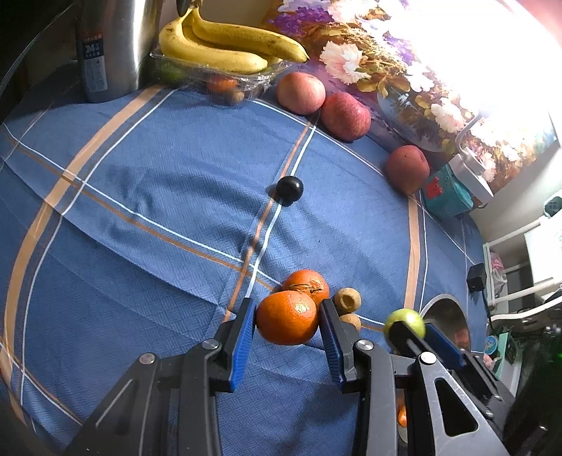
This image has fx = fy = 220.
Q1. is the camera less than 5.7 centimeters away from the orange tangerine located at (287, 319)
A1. nope

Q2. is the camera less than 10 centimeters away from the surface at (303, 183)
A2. nope

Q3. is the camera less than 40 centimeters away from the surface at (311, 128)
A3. yep

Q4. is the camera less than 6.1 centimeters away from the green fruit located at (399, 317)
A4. nope

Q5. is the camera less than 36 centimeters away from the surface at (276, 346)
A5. yep

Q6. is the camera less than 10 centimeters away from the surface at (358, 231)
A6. nope

